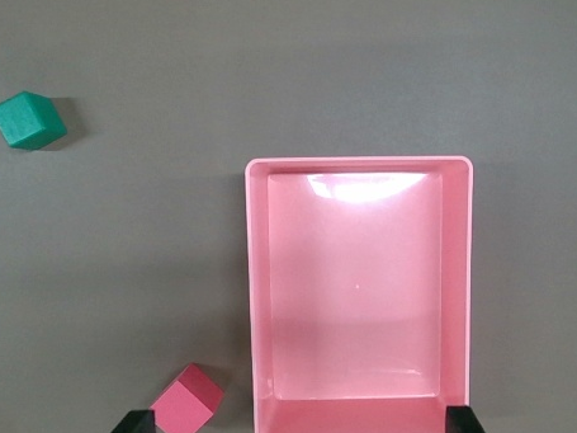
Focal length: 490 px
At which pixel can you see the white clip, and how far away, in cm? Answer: can't see any white clip
Compute the depth of point (506, 189) in camera coordinates. Answer: approx. 59.4 centimeters
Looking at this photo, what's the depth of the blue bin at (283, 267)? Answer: no blue bin visible
